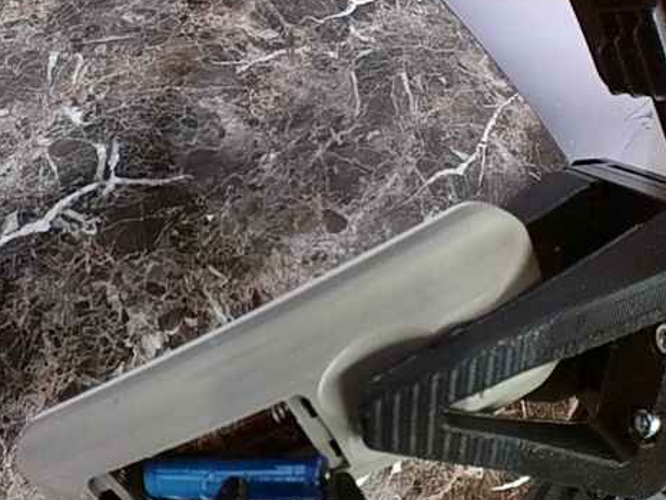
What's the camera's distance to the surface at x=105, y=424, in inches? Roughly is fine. 4 inches
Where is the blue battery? The blue battery is in the open compartment of the pale device.
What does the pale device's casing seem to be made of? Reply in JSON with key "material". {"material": "plastic"}
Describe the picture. A black gripper holds a pale, rounded device, likely a remote control, with an open compartment and a blue battery, over a dark marble-patterned surface.
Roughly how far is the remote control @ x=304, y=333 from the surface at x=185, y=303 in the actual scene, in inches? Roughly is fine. 7 inches
